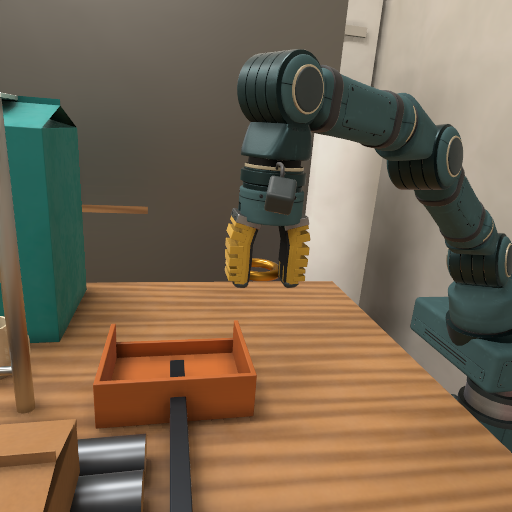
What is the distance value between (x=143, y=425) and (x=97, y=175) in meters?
1.425

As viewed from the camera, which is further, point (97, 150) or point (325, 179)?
point (325, 179)

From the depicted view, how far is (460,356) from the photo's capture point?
913 millimetres

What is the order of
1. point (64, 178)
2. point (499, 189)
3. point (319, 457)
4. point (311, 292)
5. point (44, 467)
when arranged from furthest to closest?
point (499, 189) > point (311, 292) > point (64, 178) > point (319, 457) > point (44, 467)

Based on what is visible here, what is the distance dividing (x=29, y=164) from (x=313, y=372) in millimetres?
752

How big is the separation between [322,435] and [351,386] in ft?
0.578

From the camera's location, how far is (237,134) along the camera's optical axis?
1910 mm

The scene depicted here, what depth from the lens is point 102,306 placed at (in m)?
1.144

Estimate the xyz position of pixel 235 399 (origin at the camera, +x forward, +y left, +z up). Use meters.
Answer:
(0.726, 0.037, -0.262)

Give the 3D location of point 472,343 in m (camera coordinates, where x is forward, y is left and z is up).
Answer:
(0.880, -0.479, -0.194)

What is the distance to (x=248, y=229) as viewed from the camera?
41.9 cm

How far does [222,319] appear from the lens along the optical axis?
3.673 ft

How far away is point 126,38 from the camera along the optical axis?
169.7 centimetres

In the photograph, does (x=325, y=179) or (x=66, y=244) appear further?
(x=325, y=179)

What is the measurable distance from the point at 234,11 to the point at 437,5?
1.204m

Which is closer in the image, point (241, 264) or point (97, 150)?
point (241, 264)

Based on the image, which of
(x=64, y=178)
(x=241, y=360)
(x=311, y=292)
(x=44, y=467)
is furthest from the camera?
(x=311, y=292)

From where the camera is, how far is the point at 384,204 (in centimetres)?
269.5

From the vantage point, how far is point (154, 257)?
6.600 feet

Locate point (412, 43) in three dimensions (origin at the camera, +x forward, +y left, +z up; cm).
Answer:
(239.6, -94.4, 128.1)

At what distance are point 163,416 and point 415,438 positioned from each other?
45.7 cm

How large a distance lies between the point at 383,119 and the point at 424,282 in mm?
1978

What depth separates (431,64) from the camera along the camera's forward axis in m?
2.219
